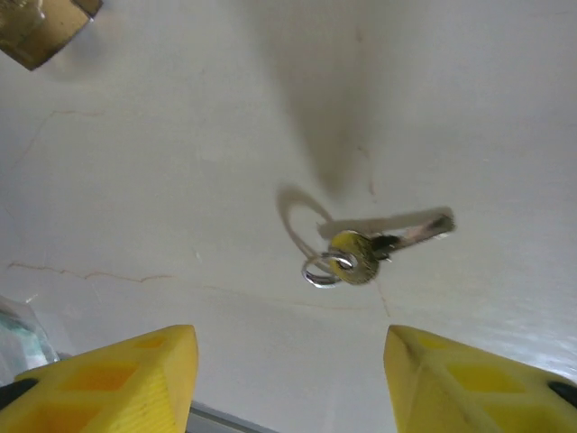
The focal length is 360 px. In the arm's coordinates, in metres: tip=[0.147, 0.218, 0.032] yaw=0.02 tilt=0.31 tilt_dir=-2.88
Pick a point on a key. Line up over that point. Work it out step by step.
Key: pixel (361, 257)
Going straight down, the gripper lands at: (313, 287)
Error right in the picture ≈ 0.014 m
Error up in the picture ≈ 0.019 m
Picture right, in the arm's axes = (cos(yaw), sin(yaw)) = (cos(0.02), sin(0.02)) = (1.000, 0.020)
Picture up, in the arm's axes = (-sin(yaw), cos(yaw)) = (-0.020, 1.000)
Move = error right · picture right + error up · picture up = 0.014 · (1.000, 0.020) + 0.019 · (-0.020, 1.000) = (0.014, 0.019) m
New position = tip + move = (0.147, 0.218) + (0.014, 0.019) = (0.161, 0.237) m
Length of the move = √(0.014² + 0.019²) = 0.024 m
Lined up before moving (within 0.02 m)? 0.024 ≥ 0.02, so no
